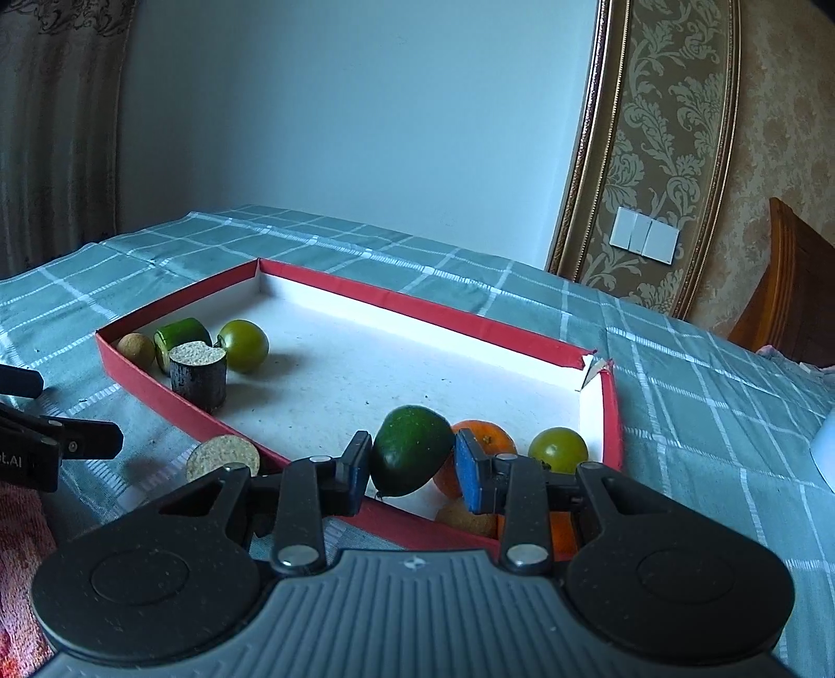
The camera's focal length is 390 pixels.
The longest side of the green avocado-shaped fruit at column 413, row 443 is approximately 3 cm.
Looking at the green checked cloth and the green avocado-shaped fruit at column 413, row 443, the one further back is the green checked cloth.
